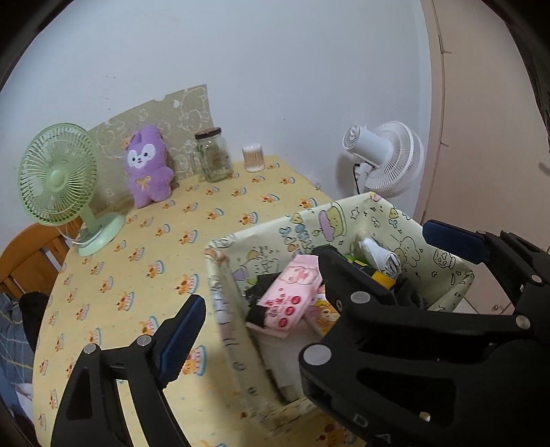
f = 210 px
Depth check: which is nearer the camera, the surface at <303, 186> or the surface at <109, 278>?

The surface at <109, 278>

Depth check: which is nearer the camera, the surface at <406, 315> or the surface at <343, 97>?

The surface at <406, 315>

Could you check if the surface at <311, 76> is closer to the camera than 30 cm?

No

What's the camera's distance to the surface at <106, 186>, in centimetres?

50 cm

What depth would a depth sensor at the camera report for the surface at <377, 176>, in centimetres?

63 cm

Estimate the distance that separates the surface at <343, 97> and the surface at <109, 278>. I need it in centimetres.

87 cm

